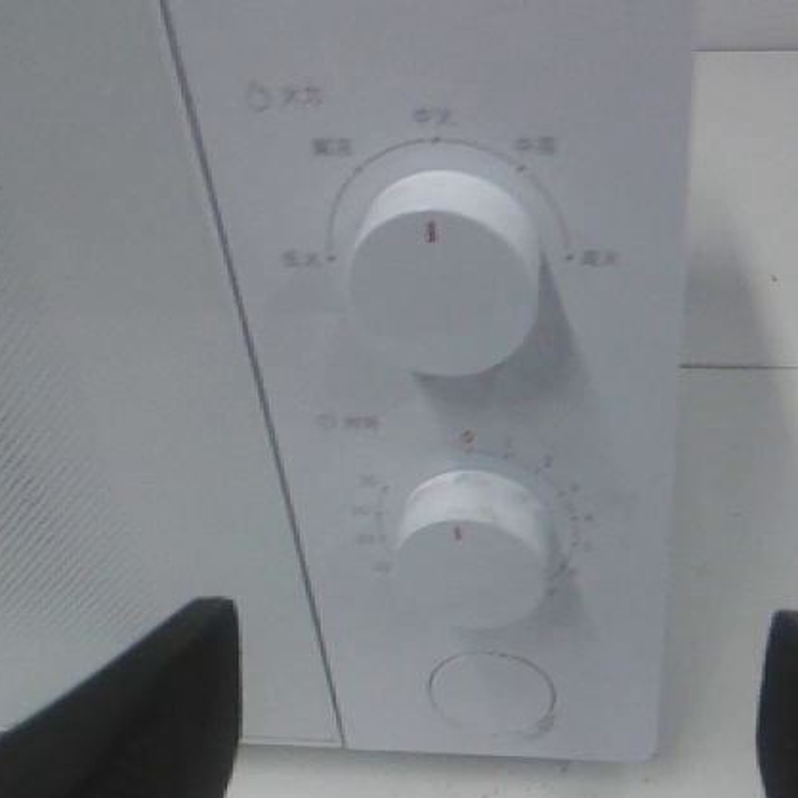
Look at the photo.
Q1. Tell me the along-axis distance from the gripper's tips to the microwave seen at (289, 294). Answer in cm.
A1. 9.1 cm

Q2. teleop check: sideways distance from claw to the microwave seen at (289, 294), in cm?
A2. 4.3 cm to the left

